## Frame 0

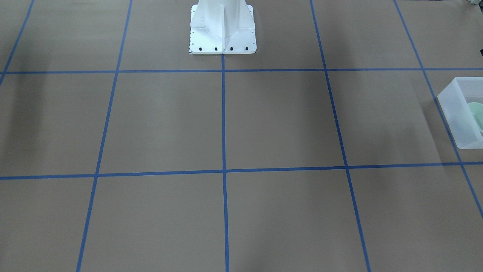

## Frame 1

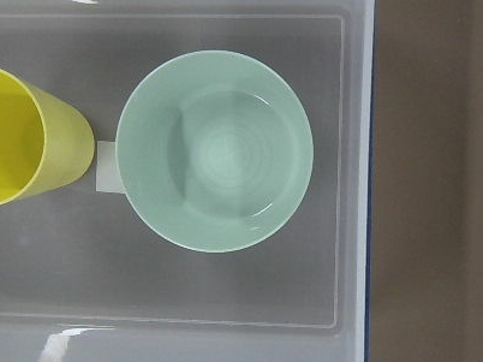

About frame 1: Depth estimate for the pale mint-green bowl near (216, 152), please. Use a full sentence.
The pale mint-green bowl near (216, 152) appears at a camera distance of 38.2 cm.

